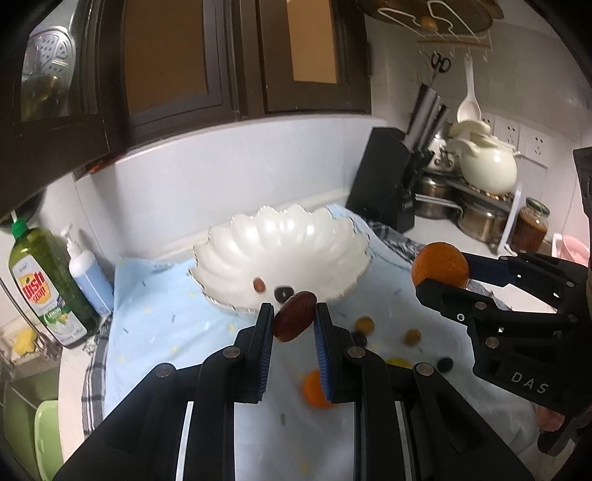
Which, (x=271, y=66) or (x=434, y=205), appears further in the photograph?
(x=434, y=205)

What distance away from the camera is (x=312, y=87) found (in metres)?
0.452

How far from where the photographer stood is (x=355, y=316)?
298 millimetres

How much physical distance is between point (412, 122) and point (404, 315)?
0.323 metres

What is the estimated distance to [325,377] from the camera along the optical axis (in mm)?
73

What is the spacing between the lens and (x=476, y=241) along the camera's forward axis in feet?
1.420

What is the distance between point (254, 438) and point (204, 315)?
19.7cm

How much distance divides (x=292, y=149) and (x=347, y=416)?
1.537 ft

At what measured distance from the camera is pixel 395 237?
0.450 metres

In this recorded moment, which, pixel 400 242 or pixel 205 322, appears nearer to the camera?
pixel 205 322

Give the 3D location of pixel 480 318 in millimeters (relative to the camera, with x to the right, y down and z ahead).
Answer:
(88, 31, 77)

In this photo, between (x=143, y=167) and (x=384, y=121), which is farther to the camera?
(x=384, y=121)

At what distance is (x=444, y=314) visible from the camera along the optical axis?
4.12 inches

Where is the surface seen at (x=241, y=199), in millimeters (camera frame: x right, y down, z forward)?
(-105, -105, 442)

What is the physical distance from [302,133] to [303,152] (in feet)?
0.146

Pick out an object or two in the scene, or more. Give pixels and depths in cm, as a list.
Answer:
- white scalloped bowl [236, 255]: 41.3 cm
- small dark-red fruit [295, 321]: 11.1 cm
- light blue cloth [155, 318]: 31.1 cm

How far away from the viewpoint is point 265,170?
439 mm

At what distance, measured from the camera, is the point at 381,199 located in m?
0.456
